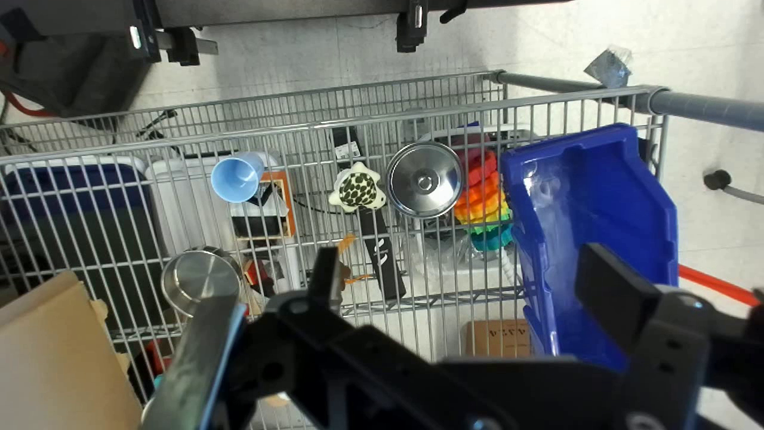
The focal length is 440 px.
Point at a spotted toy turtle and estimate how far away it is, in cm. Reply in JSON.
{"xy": [358, 187], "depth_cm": 52.6}
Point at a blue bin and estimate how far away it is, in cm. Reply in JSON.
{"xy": [603, 197], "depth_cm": 51.2}
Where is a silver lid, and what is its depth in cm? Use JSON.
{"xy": [425, 178], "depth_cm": 53.2}
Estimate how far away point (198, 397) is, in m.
0.081
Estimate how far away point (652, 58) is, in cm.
120.6
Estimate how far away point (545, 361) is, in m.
0.097
